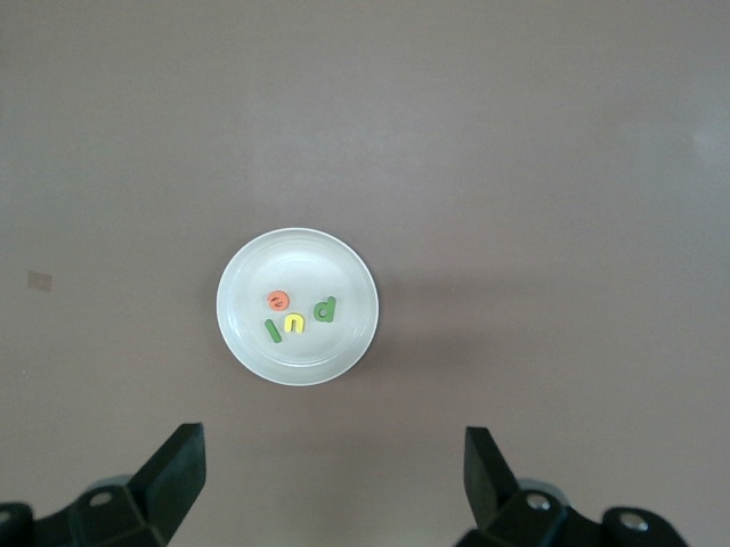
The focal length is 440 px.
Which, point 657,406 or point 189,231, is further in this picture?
point 657,406

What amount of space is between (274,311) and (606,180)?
44.5 cm

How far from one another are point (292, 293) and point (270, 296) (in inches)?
1.07

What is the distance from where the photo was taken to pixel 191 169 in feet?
1.768

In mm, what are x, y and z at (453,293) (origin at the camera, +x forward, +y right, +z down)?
(563, 109, 23)

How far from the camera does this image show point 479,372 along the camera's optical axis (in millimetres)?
579

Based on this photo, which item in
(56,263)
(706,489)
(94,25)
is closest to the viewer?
(94,25)

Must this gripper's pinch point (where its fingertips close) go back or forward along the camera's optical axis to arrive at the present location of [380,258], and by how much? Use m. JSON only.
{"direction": "forward", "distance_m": 0.393}

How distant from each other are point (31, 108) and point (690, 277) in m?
0.847

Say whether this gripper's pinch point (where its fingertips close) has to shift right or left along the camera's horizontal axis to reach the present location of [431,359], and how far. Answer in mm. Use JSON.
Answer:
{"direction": "right", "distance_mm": 94}

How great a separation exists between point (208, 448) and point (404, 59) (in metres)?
0.559

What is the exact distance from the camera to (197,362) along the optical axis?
1.887ft

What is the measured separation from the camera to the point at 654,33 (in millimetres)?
519

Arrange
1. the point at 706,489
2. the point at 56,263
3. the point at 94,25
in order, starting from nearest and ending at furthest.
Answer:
the point at 94,25 → the point at 56,263 → the point at 706,489

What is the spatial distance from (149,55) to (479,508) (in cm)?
59.0

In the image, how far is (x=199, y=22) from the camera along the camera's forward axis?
1.690 ft

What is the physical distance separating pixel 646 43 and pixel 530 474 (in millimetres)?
565

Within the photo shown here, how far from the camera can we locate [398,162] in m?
0.539

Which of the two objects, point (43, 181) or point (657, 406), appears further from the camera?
point (657, 406)

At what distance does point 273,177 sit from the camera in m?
0.541

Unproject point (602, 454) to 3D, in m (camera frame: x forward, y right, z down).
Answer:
(0.595, 0.320, 0.244)

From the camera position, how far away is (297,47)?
1.705ft

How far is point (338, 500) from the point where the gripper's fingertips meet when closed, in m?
0.508

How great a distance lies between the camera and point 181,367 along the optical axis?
22.69 inches

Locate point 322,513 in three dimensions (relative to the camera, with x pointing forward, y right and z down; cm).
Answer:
(60.7, -6.3, 33.0)

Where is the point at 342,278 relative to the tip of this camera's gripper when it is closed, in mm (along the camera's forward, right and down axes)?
(390, -21, -56)
